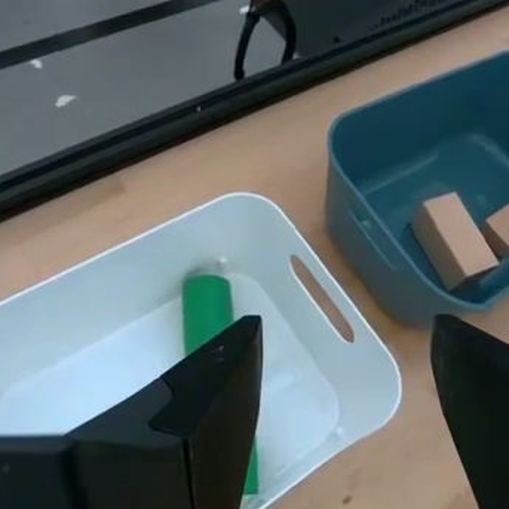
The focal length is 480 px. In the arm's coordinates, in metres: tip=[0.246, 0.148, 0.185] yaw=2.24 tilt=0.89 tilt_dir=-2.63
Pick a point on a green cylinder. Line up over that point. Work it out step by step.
Green cylinder: at (208, 319)
Going straight down, the gripper lands at: (253, 459)
Gap right in the image ≈ -0.033 m
Gap up in the image ≈ 0.073 m
Image right, in the arm's axes = (cos(yaw), sin(yaw)) = (cos(2.24), sin(2.24)) = (-0.620, 0.784)
Image up, in the arm's axes = (-sin(yaw), cos(yaw)) = (-0.784, -0.620)
Move = gap right × image right + gap up × image up = -0.033 × (-0.620, 0.784) + 0.073 × (-0.784, -0.620) = (-0.037, -0.071) m
New position = tip + move = (0.246, 0.148) + (-0.037, -0.071) = (0.209, 0.077) m
Length of the move = √((-0.037)² + (-0.071)²) = 0.080 m
Lined up to begin with (within 0.02 m)? 0.080 ≥ 0.02, so no
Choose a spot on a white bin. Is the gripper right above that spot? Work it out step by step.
White bin: at (17, 373)
Going straight down, the gripper lands at: (253, 459)
Gap right in the image ≈ -0.133 m
Gap up in the image ≈ 0.039 m
Image right, in the arm's axes = (cos(yaw), sin(yaw)) = (cos(2.24), sin(2.24)) = (-0.620, 0.784)
Image up, in the arm's axes = (-sin(yaw), cos(yaw)) = (-0.784, -0.620)
Move = gap right × image right + gap up × image up = -0.133 × (-0.620, 0.784) + 0.039 × (-0.784, -0.620) = (0.052, -0.128) m
New position = tip + move = (0.246, 0.148) + (0.052, -0.128) = (0.298, 0.020) m
Length of the move = √(0.052² + (-0.128)²) = 0.138 m
Lined up (within 0.02 m)? 0.138 ≥ 0.02, so no
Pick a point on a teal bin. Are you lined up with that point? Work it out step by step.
Teal bin: at (465, 135)
Going straight down, the gripper lands at: (253, 459)
Gap right in the image ≈ 0.163 m
Gap up in the image ≈ 0.255 m
Image right, in the arm's axes = (cos(yaw), sin(yaw)) = (cos(2.24), sin(2.24)) = (-0.620, 0.784)
Image up, in the arm's axes = (-sin(yaw), cos(yaw)) = (-0.784, -0.620)
Move = gap right × image right + gap up × image up = 0.163 × (-0.620, 0.784) + 0.255 × (-0.784, -0.620) = (-0.301, -0.030) m
New position = tip + move = (0.246, 0.148) + (-0.301, -0.030) = (-0.055, 0.118) m
Length of the move = √((-0.301)² + (-0.030)²) = 0.302 m
Lined up (within 0.02 m)? 0.302 ≥ 0.02, so no
